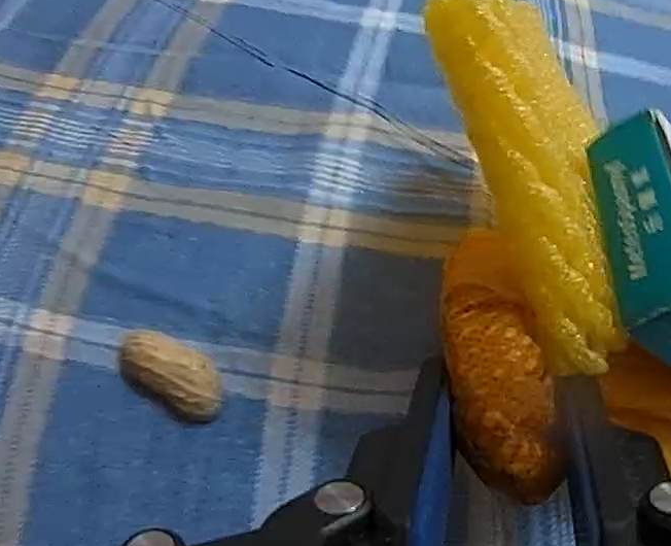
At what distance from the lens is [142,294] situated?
163 mm

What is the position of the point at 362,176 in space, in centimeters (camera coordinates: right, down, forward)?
(0.8, -2.9, 18.8)

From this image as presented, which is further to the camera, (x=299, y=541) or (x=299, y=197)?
(x=299, y=197)

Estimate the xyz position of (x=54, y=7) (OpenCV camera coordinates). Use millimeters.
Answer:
(-123, -101, 227)

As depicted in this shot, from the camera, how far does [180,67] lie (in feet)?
0.692

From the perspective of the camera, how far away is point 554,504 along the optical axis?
0.136 metres

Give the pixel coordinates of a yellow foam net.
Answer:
(513, 163)

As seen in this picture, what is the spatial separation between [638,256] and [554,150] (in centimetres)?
2.8

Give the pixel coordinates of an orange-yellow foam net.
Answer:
[501,389]

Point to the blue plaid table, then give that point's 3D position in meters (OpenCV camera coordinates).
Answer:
(111,151), at (-0.072, -0.035, 0.188)

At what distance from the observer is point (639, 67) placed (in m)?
0.233

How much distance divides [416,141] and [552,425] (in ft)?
0.391

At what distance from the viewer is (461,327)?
4.57 inches

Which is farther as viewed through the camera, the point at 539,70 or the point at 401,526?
the point at 539,70

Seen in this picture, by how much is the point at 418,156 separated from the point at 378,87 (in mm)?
34

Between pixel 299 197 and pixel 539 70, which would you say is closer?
pixel 539 70

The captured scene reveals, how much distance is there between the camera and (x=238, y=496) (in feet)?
0.448

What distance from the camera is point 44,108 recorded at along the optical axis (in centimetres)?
19.7

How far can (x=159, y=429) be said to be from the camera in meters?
0.144

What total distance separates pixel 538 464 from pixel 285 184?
4.49 inches
